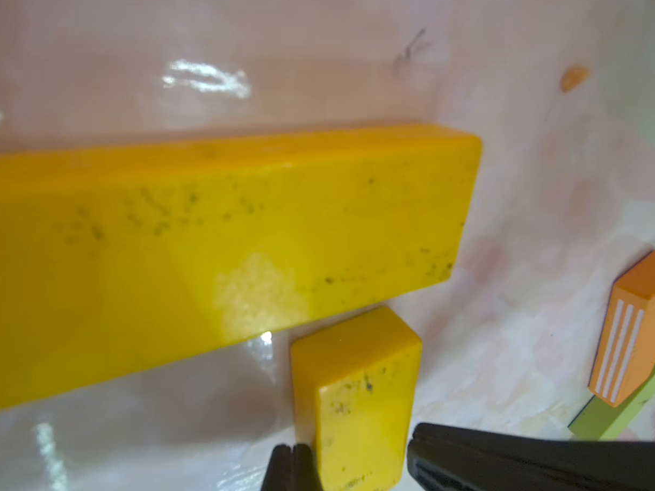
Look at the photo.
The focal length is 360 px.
Relative to the camera, the long yellow block near 139,264 sits at a depth of 1.8 inches.
The picture puts the short yellow block near 358,404 at a depth of 3.4 inches.
The distance from the camera to pixel 572,315 exceeds that to pixel 389,220 by 3.9 inches.
The estimated depth of pixel 571,242 from the camera is 5.3 inches.
The distance from the camera to pixel 634,271 is 6.7 inches.
Along the camera's viewing axis, pixel 455,19 is 2.9 inches out.
The depth gap between pixel 99,417 and the farther pixel 527,141 is 1.3 inches.
